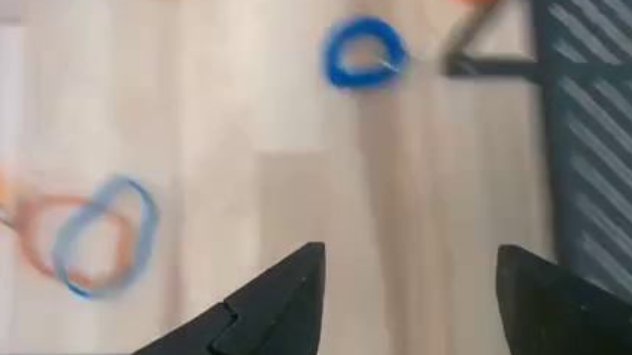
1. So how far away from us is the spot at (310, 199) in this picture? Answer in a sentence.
The spot at (310, 199) sits 31.1 cm from the camera.
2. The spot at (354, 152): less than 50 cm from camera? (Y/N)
Y.
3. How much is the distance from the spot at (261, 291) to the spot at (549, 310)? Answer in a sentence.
The spot at (261, 291) and the spot at (549, 310) are 4.8 cm apart.
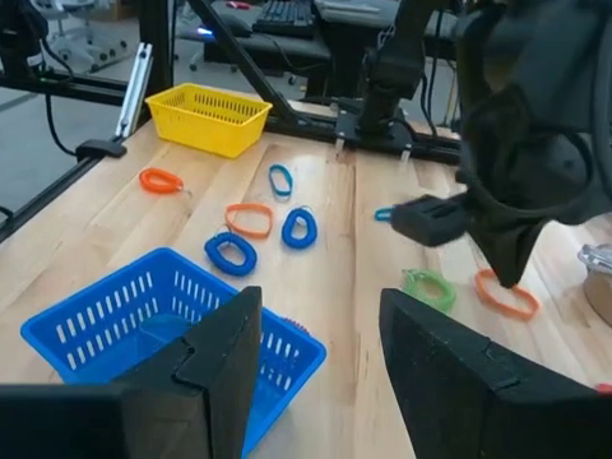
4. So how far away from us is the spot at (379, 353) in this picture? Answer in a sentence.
The spot at (379, 353) sits 33.7 cm from the camera.
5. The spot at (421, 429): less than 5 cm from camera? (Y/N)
N.
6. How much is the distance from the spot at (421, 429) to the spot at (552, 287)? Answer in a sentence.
The spot at (421, 429) and the spot at (552, 287) are 44.1 cm apart.
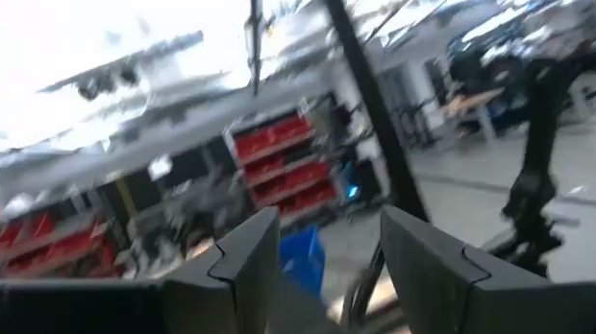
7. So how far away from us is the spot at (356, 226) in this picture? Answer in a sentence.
The spot at (356, 226) sits 356.0 cm from the camera.
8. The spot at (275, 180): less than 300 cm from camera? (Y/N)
N.
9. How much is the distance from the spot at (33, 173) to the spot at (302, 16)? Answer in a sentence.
The spot at (33, 173) and the spot at (302, 16) are 424.8 cm apart.
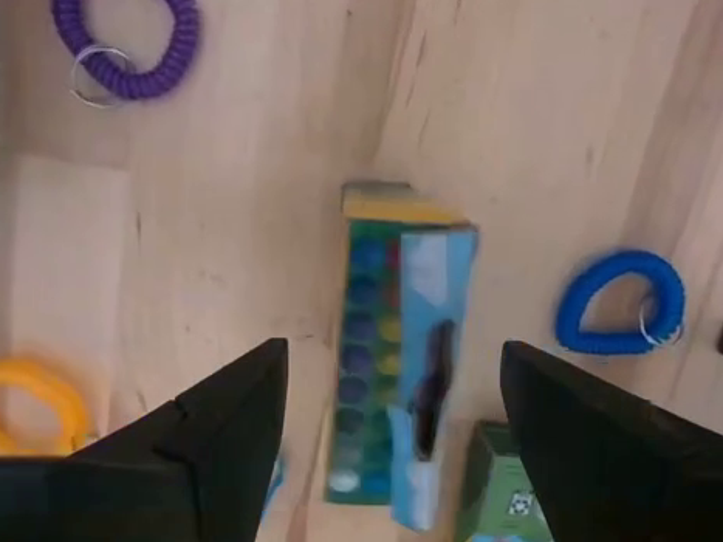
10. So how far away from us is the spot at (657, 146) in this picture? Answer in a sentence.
The spot at (657, 146) sits 20.9 cm from the camera.
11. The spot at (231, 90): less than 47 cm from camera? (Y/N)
Y.
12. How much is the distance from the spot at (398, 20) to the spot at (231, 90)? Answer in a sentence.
The spot at (398, 20) and the spot at (231, 90) are 6.8 cm apart.
